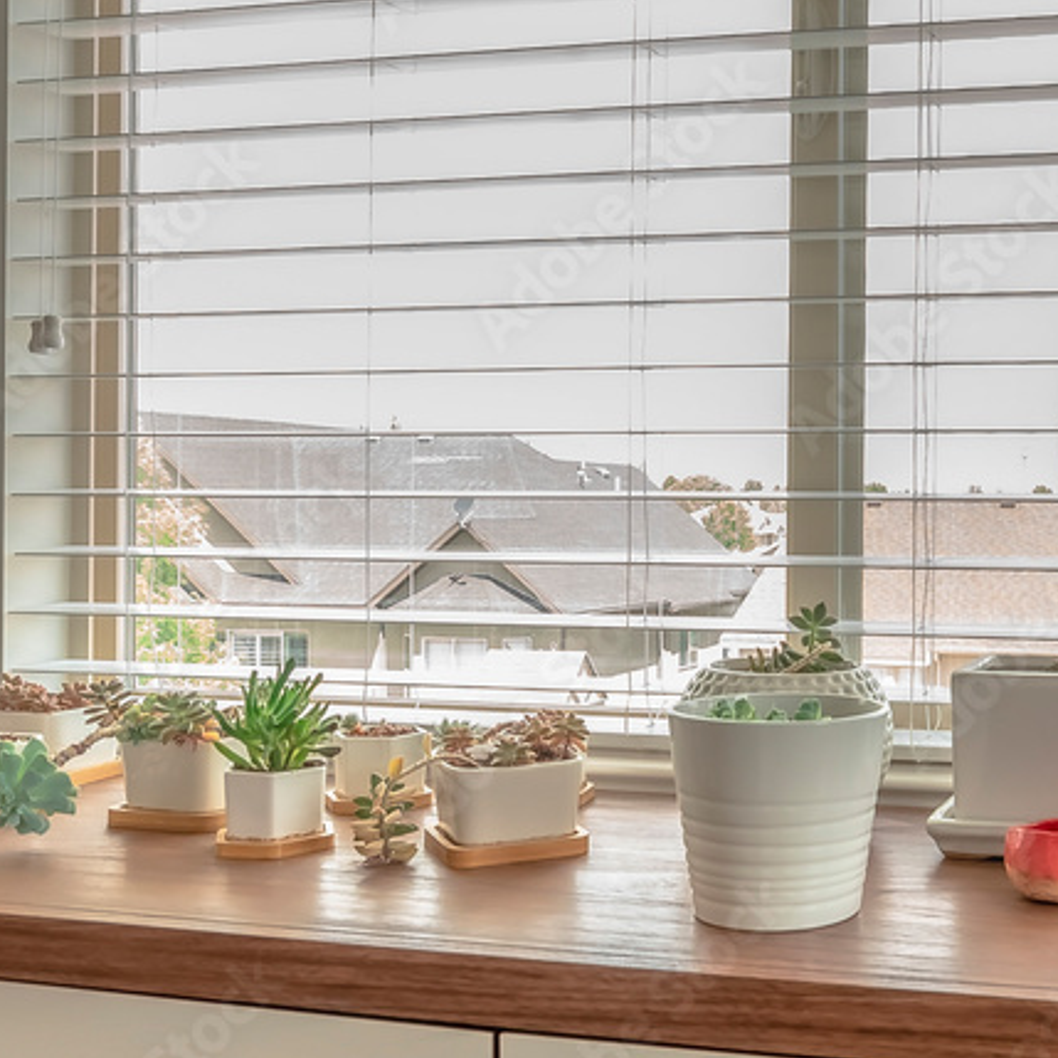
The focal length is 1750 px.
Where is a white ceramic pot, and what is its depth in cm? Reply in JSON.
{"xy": [778, 810], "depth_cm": 92.6}
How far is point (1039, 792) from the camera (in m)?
1.10
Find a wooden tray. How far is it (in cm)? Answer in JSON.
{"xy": [501, 849], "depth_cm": 109.1}
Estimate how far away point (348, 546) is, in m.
1.44
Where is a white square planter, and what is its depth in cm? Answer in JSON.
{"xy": [1039, 738], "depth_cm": 109.4}
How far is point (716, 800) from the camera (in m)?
0.93
